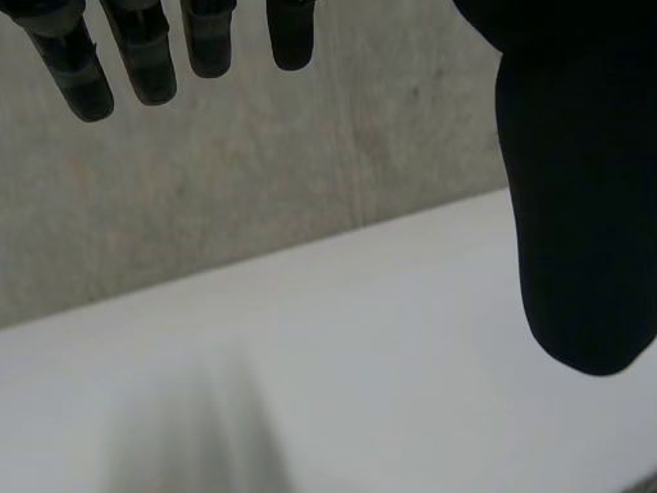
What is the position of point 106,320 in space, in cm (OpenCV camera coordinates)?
(-23.1, 7.7, 51.3)

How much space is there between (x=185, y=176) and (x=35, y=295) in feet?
0.698

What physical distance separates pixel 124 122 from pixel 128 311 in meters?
0.203

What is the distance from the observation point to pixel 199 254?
0.593 meters

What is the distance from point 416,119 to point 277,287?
28.6 centimetres

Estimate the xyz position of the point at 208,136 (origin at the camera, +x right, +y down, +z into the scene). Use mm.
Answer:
(-136, -124, 565)

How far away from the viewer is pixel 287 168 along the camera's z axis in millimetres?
603

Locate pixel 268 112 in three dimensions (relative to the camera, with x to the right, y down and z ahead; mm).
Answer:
(-70, -155, 580)

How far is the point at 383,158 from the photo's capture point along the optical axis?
641mm

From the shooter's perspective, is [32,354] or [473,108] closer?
[32,354]

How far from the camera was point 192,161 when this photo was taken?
0.565 metres

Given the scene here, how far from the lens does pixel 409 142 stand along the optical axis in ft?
2.123

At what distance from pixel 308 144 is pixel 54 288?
0.334 metres

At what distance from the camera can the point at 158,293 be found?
556 mm

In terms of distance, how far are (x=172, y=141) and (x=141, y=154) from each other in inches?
1.43

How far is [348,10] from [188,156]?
0.249 metres

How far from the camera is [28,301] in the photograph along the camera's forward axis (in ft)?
1.780

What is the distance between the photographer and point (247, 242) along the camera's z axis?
609mm

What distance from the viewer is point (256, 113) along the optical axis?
57.7 centimetres
